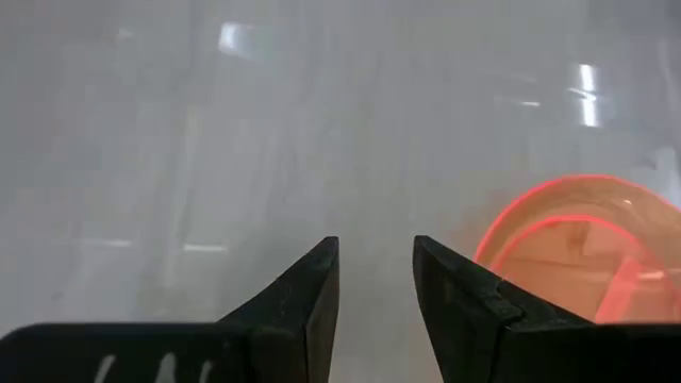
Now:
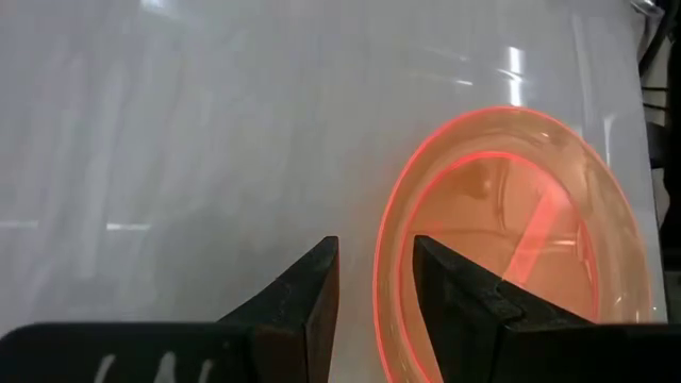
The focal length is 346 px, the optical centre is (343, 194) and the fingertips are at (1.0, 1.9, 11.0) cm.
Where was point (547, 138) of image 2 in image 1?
[630, 206]
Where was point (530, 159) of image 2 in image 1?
[615, 224]
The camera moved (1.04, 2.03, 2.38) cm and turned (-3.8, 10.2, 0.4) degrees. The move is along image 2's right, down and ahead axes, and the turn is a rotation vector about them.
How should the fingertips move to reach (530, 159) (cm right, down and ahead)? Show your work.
Match in image 1: (615, 224)
Lens distortion: small
With the camera's turn undone = (615, 224) rotated by (3.8, -10.2, -0.4) degrees = (526, 197)
Parallax in y = 197 - 159 = 38 px
Pixels from centre = 197 - 194 = 3 px
Depth = (focal length * move down - pixels from centre * move ahead) / parallax = (346 * 2.03 - 3 * 2.38) / 38 = (702.38 - 7.14) / 38 = 695.24 / 38 = 18.3 cm
Right of the camera = (x - centre x) * depth / focal length = (530 - 343) * 18.3 / 346 = 9.9 cm
Down from the camera = (y - centre y) * depth / focal length = (159 - 194) * 18.3 / 346 = -1.9 cm
Offset = (right, down, depth) - fingertips = (9.9, -1.9, 18.3) - (1.0, 1.9, 11.0) = (8.9, -3.8, 7.3) cm
If I closed now, would that point be between the fingertips? no
